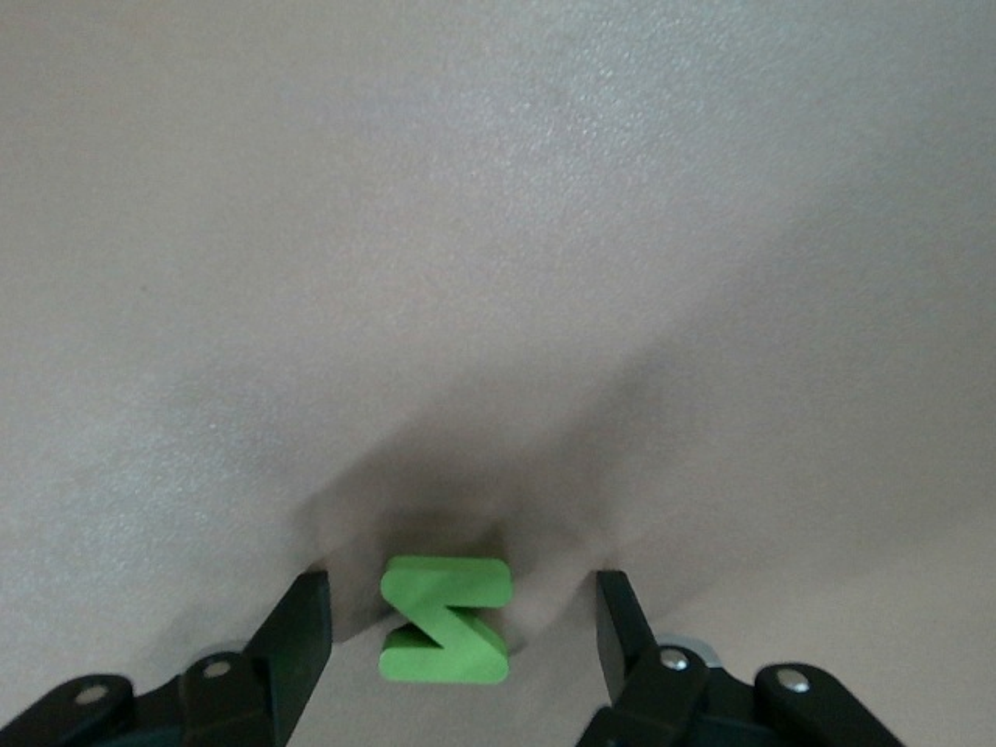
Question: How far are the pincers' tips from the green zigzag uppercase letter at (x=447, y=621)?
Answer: about 19 mm

